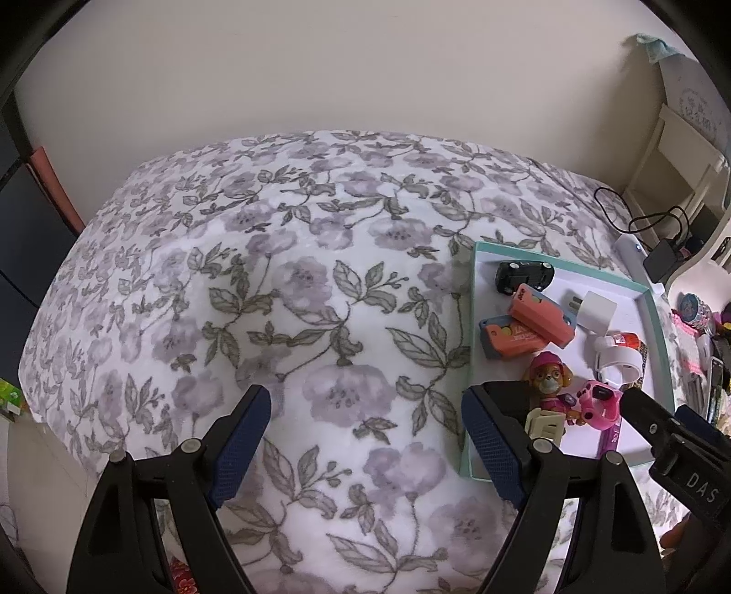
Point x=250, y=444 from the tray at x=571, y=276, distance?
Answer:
361 millimetres
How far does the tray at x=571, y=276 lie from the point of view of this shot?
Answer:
274 millimetres
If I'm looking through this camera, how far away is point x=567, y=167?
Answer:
434 millimetres
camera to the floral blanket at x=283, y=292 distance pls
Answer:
289 millimetres
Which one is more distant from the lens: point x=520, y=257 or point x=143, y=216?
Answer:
point x=143, y=216
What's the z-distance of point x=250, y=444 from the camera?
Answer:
87 millimetres
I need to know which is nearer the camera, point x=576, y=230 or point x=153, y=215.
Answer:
point x=576, y=230
